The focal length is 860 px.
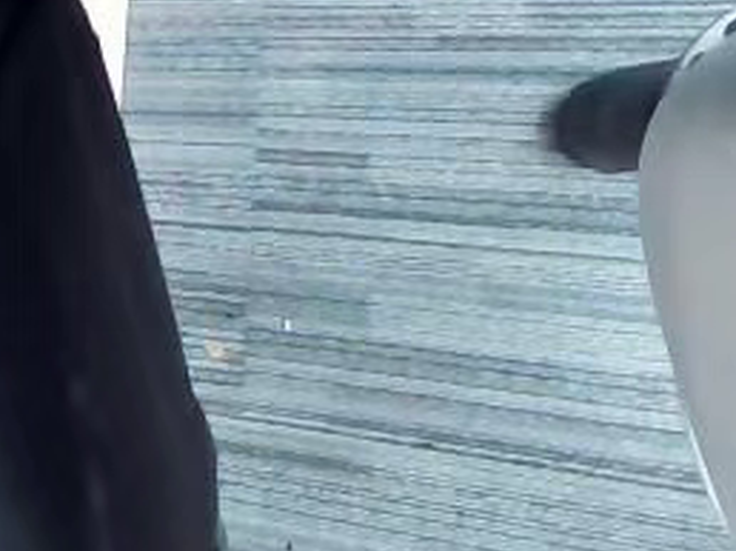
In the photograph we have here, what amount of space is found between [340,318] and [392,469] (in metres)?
0.115

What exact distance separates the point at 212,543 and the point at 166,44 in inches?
26.13

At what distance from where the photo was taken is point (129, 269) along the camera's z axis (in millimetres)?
64

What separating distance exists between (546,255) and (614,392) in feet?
0.327

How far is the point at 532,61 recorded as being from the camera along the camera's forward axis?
0.635 meters

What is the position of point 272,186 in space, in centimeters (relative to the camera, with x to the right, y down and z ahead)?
(-7.5, -6.9, 68.4)

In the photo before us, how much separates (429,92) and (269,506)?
13.54 inches

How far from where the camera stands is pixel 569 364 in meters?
0.654

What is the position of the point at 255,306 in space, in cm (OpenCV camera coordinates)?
(-9.0, 2.5, 69.8)

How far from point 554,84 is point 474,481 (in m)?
0.288

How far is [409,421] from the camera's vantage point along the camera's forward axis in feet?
2.237

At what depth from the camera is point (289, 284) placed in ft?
2.263

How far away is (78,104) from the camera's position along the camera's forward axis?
0.057m

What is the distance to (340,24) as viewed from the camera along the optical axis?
65.9 cm

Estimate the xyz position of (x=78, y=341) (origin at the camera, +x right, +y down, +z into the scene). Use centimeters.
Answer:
(-1.9, 0.5, 5.7)

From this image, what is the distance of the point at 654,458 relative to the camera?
25.59 inches

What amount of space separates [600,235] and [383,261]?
0.150m

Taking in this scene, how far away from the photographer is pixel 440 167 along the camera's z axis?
2.154ft
